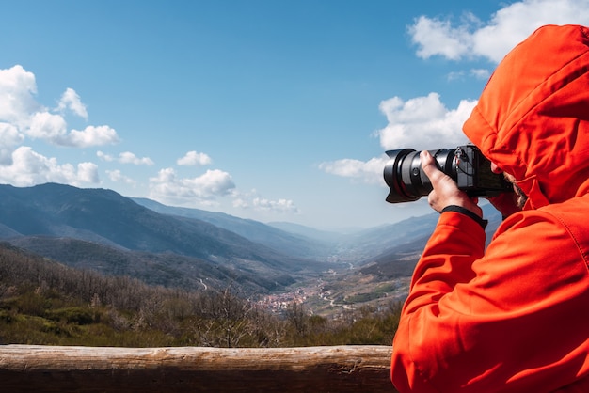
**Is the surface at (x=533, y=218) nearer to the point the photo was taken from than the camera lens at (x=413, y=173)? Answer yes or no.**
yes

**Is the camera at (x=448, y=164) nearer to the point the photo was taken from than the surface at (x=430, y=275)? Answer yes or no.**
no

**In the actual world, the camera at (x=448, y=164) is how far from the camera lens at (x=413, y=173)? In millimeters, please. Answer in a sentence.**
The camera lens at (x=413, y=173) lies at a distance from the camera at (x=448, y=164) of about 86 mm.

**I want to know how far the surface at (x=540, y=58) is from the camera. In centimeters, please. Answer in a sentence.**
From where the picture was taken, the surface at (x=540, y=58) is about 87 cm away.

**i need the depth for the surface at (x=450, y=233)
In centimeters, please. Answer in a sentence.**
The surface at (x=450, y=233) is at a depth of 97 cm.

